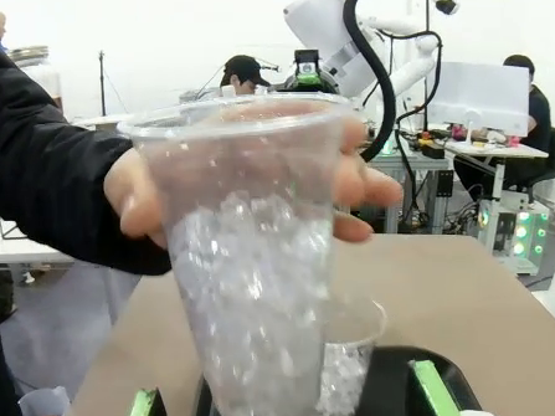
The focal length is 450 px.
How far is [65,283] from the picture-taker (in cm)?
254.2

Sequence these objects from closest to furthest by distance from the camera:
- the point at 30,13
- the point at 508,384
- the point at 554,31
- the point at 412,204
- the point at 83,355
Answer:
the point at 508,384, the point at 83,355, the point at 412,204, the point at 554,31, the point at 30,13

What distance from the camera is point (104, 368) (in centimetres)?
44.4

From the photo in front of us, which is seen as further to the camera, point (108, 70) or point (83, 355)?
point (108, 70)

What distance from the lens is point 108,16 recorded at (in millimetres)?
3651

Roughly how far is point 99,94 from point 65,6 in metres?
0.95

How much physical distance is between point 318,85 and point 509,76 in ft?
6.64

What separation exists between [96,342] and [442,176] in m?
1.98

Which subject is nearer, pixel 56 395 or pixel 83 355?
pixel 56 395

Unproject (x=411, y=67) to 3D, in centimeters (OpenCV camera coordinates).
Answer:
(68.7, -73.3, 218.4)

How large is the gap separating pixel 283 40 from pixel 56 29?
7.004 feet

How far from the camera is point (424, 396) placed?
113 millimetres

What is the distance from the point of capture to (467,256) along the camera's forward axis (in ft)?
2.39

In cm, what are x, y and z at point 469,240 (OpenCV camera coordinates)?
(36.8, 5.6, 80.5)

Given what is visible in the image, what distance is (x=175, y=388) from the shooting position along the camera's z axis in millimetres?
419

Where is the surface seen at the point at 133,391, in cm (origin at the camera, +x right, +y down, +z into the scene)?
(-14.5, 18.2, 40.9)

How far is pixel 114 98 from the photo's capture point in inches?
152.68

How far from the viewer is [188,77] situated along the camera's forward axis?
3.83m

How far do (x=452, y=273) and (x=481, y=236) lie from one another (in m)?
2.10

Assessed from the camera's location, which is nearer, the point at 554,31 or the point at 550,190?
the point at 554,31

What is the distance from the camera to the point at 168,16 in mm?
3666

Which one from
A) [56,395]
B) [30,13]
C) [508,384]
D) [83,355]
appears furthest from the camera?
[30,13]

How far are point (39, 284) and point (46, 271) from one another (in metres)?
0.20
